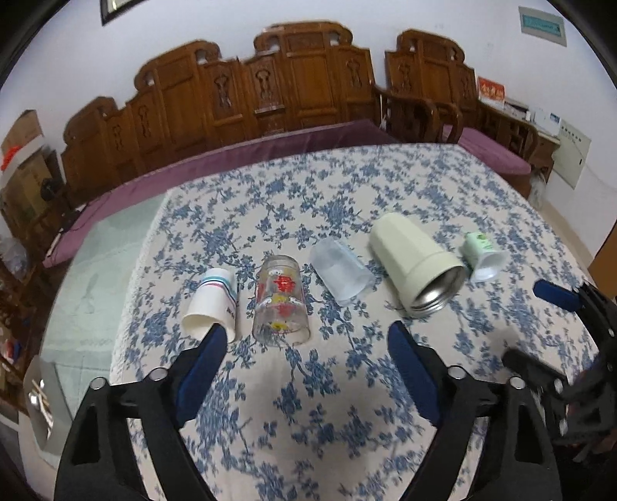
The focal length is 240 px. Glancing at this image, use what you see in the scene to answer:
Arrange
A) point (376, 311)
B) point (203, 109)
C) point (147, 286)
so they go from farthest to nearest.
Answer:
point (203, 109), point (147, 286), point (376, 311)

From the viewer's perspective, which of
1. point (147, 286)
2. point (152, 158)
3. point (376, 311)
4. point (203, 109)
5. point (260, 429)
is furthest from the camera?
point (152, 158)

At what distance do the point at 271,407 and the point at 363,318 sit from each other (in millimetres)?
160

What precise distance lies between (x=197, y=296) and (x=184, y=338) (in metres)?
0.08

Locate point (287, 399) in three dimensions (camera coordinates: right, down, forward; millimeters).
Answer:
(-24, 155, 237)

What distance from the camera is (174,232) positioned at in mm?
462

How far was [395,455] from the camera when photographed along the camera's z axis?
17.7 centimetres

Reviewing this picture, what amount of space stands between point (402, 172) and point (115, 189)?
5.057ft

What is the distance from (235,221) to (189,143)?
3.180 ft

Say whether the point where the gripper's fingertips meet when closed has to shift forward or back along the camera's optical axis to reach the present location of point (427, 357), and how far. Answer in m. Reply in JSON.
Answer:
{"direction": "back", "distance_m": 0.047}

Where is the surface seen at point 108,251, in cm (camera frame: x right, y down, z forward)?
(-53.3, -3.0, 46.8)

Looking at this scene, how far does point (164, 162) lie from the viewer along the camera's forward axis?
3.568 ft

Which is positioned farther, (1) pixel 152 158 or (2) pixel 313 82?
(1) pixel 152 158

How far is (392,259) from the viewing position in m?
0.28

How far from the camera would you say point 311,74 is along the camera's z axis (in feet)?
3.14

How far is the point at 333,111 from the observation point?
1083mm

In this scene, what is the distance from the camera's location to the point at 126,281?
1.262 feet

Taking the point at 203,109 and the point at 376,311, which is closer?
the point at 376,311

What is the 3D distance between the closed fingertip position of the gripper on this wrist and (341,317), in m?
0.18

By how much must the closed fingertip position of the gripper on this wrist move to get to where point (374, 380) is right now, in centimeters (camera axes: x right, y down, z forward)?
(7.6, 10.1, 10.9)

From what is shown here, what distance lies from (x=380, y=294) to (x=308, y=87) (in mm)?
1181

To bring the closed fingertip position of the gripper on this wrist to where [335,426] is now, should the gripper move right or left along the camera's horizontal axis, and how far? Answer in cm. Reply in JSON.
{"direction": "right", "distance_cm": 3.0}

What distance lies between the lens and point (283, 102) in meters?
1.03

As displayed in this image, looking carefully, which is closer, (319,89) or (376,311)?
(376,311)

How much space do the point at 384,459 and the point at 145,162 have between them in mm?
1571

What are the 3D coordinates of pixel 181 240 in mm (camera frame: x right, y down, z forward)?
(-262, -45, 441)

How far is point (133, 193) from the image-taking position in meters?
0.93
